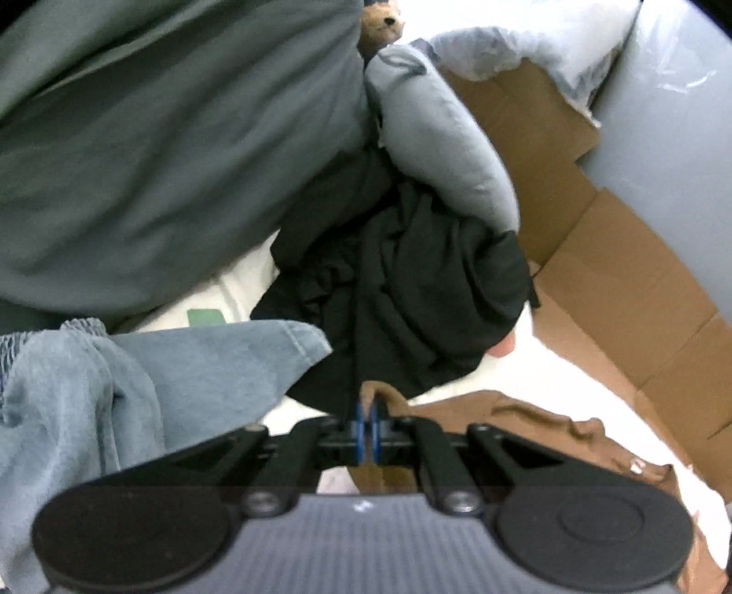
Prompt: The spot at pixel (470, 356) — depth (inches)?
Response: 11.3 inches.

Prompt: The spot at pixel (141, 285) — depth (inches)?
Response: 9.3 inches.

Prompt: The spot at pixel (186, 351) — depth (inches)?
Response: 9.7 inches.

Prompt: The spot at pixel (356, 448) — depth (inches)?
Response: 3.6 inches.

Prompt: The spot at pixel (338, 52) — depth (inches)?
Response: 9.6 inches.

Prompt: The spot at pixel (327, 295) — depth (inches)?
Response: 11.4 inches.

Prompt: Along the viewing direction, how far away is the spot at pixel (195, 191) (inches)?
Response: 9.0 inches.

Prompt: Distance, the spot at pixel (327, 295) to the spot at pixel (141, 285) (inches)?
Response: 6.4 inches.

